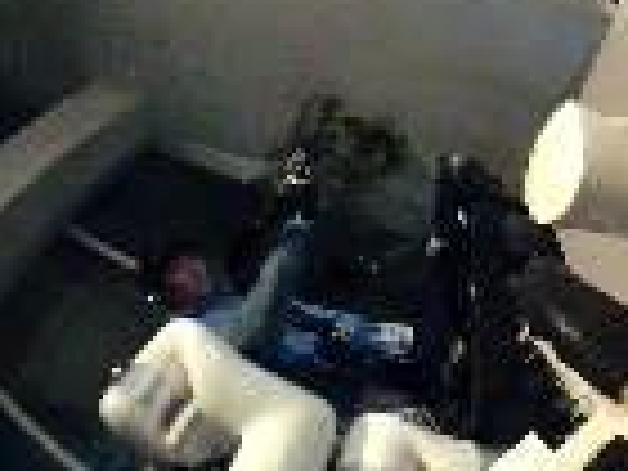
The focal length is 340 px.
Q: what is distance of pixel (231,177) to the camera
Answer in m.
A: 3.176 m
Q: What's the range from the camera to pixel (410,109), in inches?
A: 76.6 in
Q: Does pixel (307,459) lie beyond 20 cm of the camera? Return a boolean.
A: true
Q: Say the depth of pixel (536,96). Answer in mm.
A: 1487 mm
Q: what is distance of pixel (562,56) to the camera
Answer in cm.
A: 125.2 cm
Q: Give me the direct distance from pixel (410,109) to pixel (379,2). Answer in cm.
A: 67.5 cm
